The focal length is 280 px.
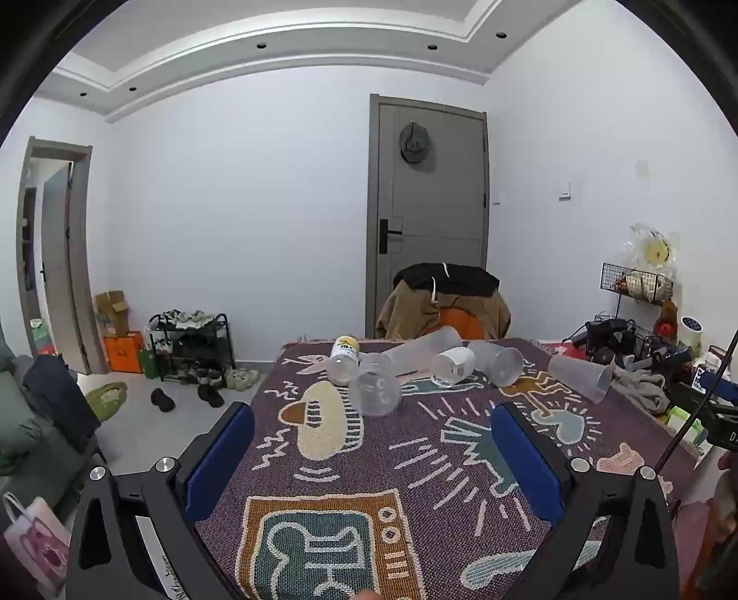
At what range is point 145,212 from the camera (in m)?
1.59

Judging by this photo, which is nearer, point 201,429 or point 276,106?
point 201,429

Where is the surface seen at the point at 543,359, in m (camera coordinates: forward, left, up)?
(0.665, -0.465, -0.105)

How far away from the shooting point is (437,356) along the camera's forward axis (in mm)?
561

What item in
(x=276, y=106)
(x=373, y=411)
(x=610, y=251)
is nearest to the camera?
(x=373, y=411)

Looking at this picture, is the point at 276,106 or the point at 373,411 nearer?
the point at 373,411

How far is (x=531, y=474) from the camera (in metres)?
0.07

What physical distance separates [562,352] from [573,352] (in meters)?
0.04

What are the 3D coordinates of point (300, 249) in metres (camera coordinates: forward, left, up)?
(1.834, 0.478, 0.485)

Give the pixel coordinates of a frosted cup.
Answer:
[582, 377]

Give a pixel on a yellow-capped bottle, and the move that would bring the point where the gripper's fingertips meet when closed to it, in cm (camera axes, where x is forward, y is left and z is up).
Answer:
(344,359), offset (42.4, 5.2, -4.1)

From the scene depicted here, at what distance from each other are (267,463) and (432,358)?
372 millimetres

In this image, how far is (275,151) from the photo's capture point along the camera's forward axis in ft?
5.28

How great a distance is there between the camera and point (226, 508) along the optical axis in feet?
0.82

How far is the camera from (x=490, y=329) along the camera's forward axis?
4.009 ft

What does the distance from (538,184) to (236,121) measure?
202.4cm

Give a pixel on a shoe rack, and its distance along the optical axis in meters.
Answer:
(193,342), 1.746 meters

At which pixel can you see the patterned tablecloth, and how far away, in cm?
(415,462), 35.6 cm

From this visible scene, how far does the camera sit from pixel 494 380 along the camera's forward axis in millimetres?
539

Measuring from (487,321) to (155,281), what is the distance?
232.2 centimetres

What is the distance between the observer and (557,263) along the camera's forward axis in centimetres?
118.3
